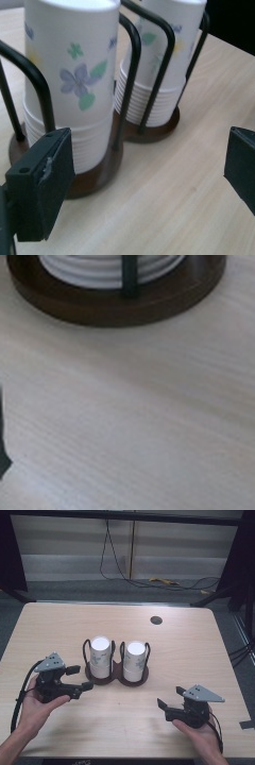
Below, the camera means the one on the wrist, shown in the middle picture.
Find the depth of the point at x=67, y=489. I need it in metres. 0.158 m
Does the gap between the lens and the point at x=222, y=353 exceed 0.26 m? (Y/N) N
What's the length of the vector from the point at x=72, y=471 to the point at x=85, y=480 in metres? 0.006 m
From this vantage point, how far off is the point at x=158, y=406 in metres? 0.178 m
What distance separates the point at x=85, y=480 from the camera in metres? 0.160 m
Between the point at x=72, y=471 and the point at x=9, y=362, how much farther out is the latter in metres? 0.035 m
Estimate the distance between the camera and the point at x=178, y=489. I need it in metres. 0.156 m
